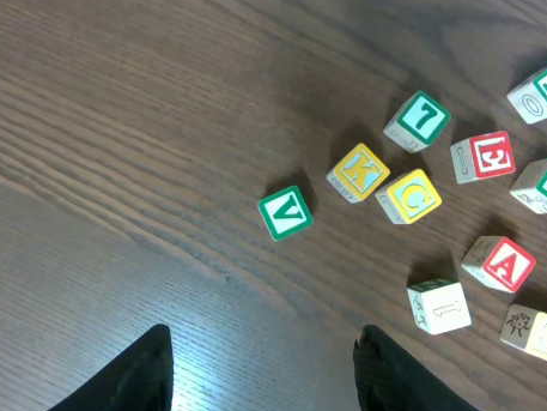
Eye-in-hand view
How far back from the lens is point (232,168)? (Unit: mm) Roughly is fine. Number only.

301

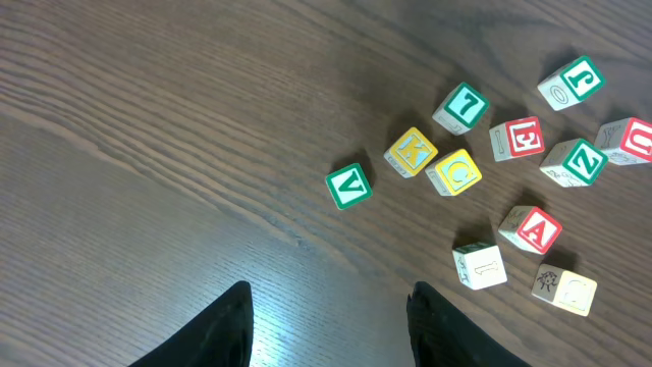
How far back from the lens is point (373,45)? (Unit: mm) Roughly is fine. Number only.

307

